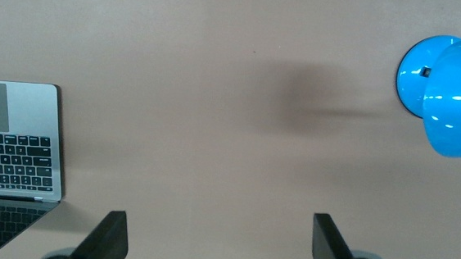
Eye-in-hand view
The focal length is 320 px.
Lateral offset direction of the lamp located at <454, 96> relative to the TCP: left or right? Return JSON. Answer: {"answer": "right"}
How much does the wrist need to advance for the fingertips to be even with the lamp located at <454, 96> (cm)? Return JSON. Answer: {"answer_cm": 13.4}
